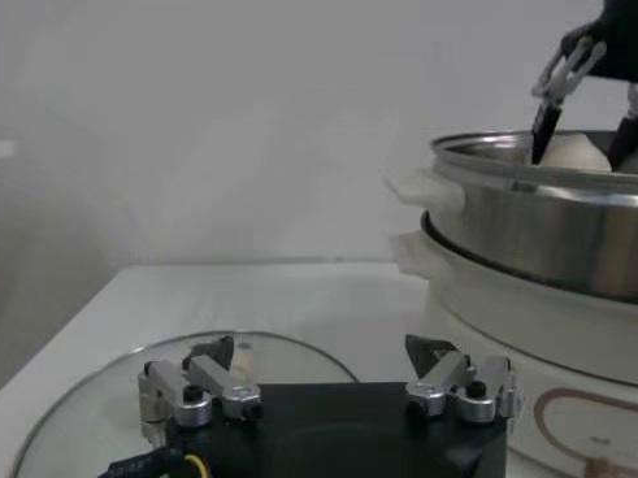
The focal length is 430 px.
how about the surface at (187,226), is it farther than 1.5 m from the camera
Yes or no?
No.
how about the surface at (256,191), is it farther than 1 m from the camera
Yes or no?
No.
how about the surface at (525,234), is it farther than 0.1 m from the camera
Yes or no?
Yes.
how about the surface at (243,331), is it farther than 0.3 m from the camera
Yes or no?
Yes.
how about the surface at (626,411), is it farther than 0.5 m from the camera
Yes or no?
No.
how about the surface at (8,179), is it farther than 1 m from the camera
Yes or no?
No.
